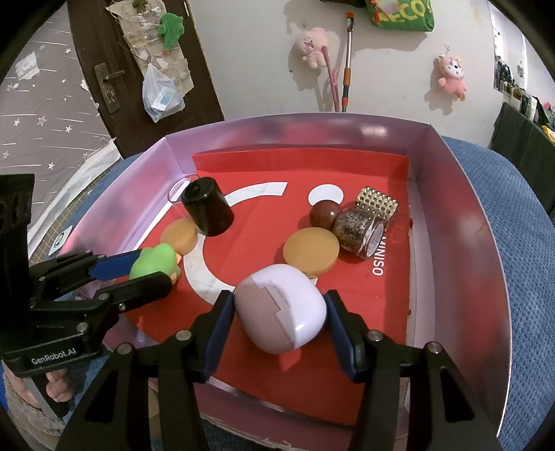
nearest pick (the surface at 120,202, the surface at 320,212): The surface at 320,212
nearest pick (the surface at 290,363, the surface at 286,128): The surface at 290,363
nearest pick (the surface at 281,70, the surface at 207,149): The surface at 207,149
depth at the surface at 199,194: 0.162 meters
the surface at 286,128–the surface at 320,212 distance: 0.099 meters
